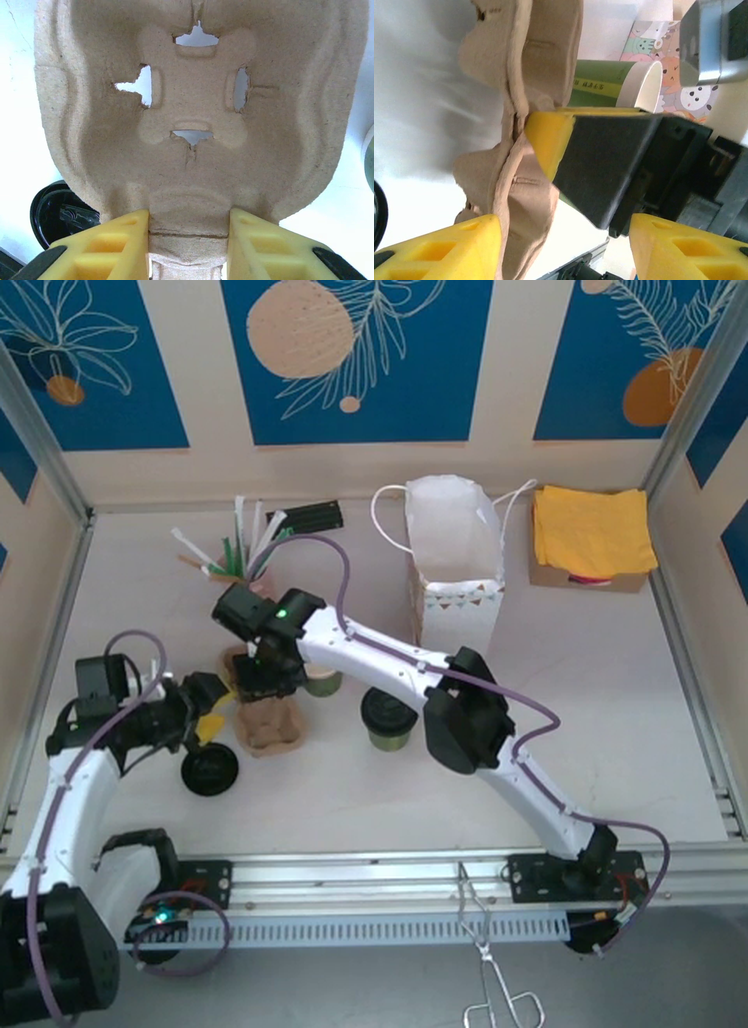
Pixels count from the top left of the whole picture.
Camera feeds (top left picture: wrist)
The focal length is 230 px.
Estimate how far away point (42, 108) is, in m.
0.076
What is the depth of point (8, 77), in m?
0.195
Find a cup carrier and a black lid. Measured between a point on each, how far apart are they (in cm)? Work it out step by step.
Cup carrier: at (192, 105), depth ≈ 10.8 cm
Black lid: at (59, 212), depth ≈ 19.7 cm
Difference across the image ≈ 13.8 cm
Depth difference = 19.7 - 10.8 = 8.9 cm
Straight-line distance = sqrt(difference across the image^2 + depth difference^2) = sqrt(13.8^2 + 8.9^2) = 16.4 cm
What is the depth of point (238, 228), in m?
0.073
